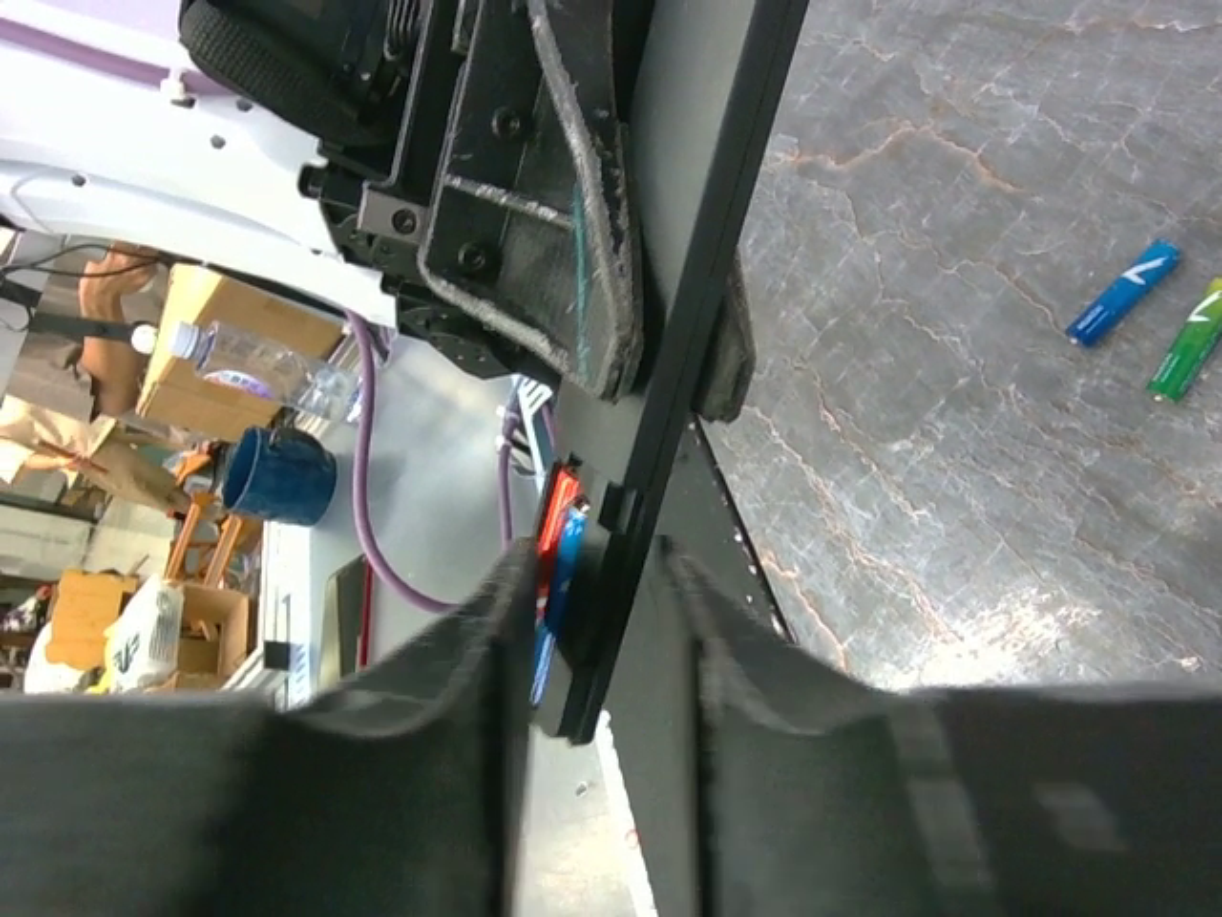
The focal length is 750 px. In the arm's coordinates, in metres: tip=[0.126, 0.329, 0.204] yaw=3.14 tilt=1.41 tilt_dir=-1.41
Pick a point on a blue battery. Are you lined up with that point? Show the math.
Blue battery: at (1156, 262)
Going straight down, the gripper lands at: (596, 551)
Offset right in the picture: about 0.096 m
Offset up in the picture: about 0.126 m
Picture right, in the arm's axes = (cos(yaw), sin(yaw)) = (cos(3.14), sin(3.14)) = (-1.000, 0.002)
Picture up, in the arm's axes = (-sin(yaw), cos(yaw)) = (-0.002, -1.000)
Move = offset right * picture right + offset up * picture up = 0.096 * (-1.000, 0.002) + 0.126 * (-0.002, -1.000) = (-0.096, -0.126) m
New position = tip + move = (0.126, 0.329) + (-0.096, -0.126) = (0.030, 0.203) m
Length of the move = sqrt((-0.096)^2 + (-0.126)^2) = 0.158 m
Lined up (within 0.02 m)? 0.158 >= 0.02, so no
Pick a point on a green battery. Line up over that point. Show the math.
Green battery: at (1198, 335)
Going straight down, the gripper lands at: (596, 551)
Offset right in the picture: about 0.098 m
Offset up in the picture: about 0.094 m
Picture right, in the arm's axes = (cos(yaw), sin(yaw)) = (cos(3.14), sin(3.14)) = (-1.000, 0.002)
Picture up, in the arm's axes = (-sin(yaw), cos(yaw)) = (-0.002, -1.000)
Move = offset right * picture right + offset up * picture up = 0.098 * (-1.000, 0.002) + 0.094 * (-0.002, -1.000) = (-0.098, -0.094) m
New position = tip + move = (0.126, 0.329) + (-0.098, -0.094) = (0.028, 0.235) m
Length of the move = sqrt((-0.098)^2 + (-0.094)^2) = 0.136 m
Already lined up (within 0.02 m)? 0.136 >= 0.02, so no
